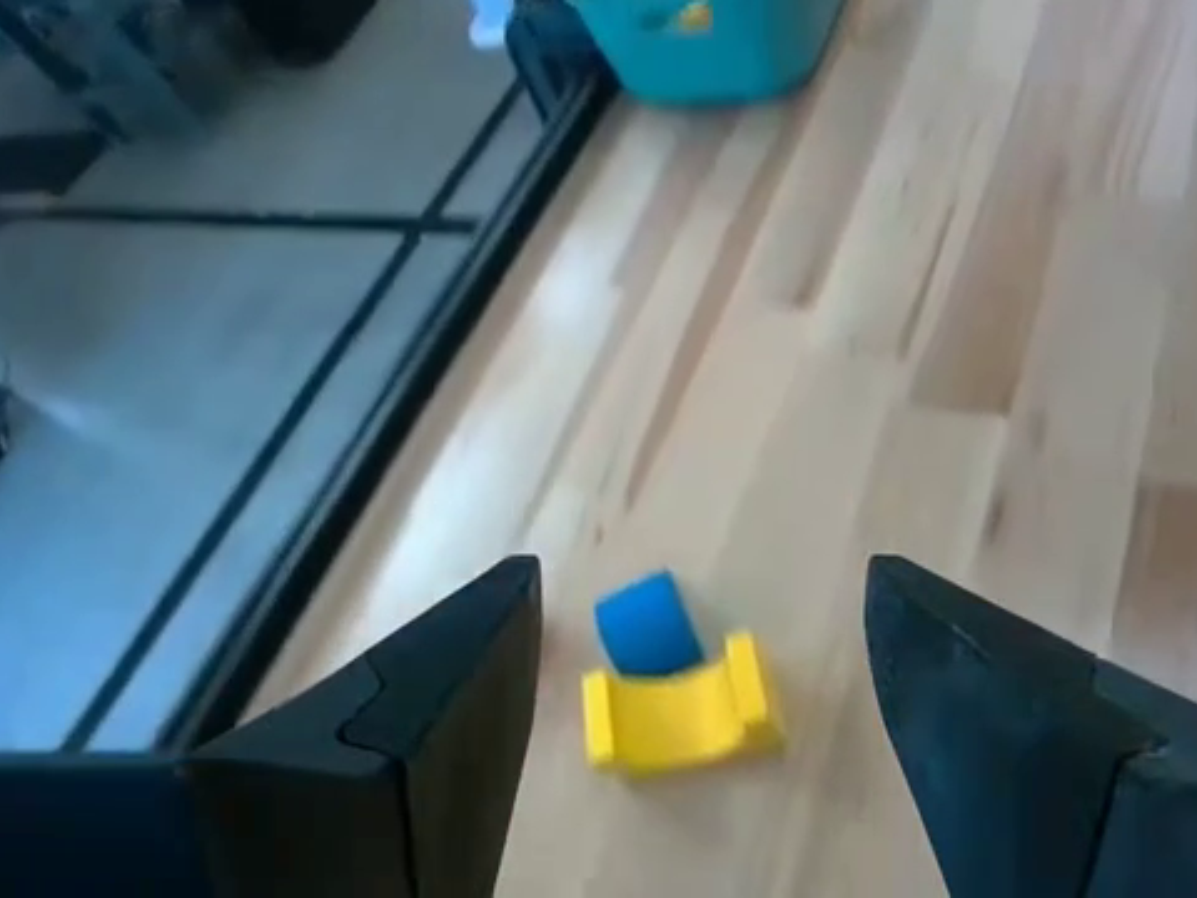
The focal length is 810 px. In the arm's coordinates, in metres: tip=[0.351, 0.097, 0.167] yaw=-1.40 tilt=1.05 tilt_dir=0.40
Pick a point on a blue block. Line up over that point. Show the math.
Blue block: at (644, 622)
Where the gripper would land: (895, 855)
Error right in the picture ≈ -0.070 m
Error up in the picture ≈ 0.077 m
Picture right, in the arm's axes = (cos(yaw), sin(yaw)) = (cos(-1.40), sin(-1.40)) = (0.170, -0.985)
Picture up, in the arm's axes = (-sin(yaw), cos(yaw)) = (0.985, 0.170)
Move = error right × picture right + error up × picture up = -0.070 × (0.170, -0.985) + 0.077 × (0.985, 0.170) = (0.064, 0.082) m
Target = tip + move = (0.351, 0.097) + (0.064, 0.082) = (0.415, 0.179) m
Distance to move = √(0.064² + 0.082²) = 0.104 m
Lined up before the move (within 0.02 m)? 0.104 ≥ 0.02, so no
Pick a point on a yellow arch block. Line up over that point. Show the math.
Yellow arch block: at (684, 712)
Where the gripper would land: (895, 855)
Error right in the picture ≈ -0.059 m
Error up in the picture ≈ 0.047 m
Picture right, in the arm's axes = (cos(yaw), sin(yaw)) = (cos(-1.40), sin(-1.40)) = (0.170, -0.985)
Picture up, in the arm's axes = (-sin(yaw), cos(yaw)) = (0.985, 0.170)
Move = error right × picture right + error up × picture up = -0.059 × (0.170, -0.985) + 0.047 × (0.985, 0.170) = (0.036, 0.066) m
Target = tip + move = (0.351, 0.097) + (0.036, 0.066) = (0.387, 0.163) m
Distance to move = √(0.036² + 0.066²) = 0.075 m
Lined up before the move (within 0.02 m)? 0.075 ≥ 0.02, so no
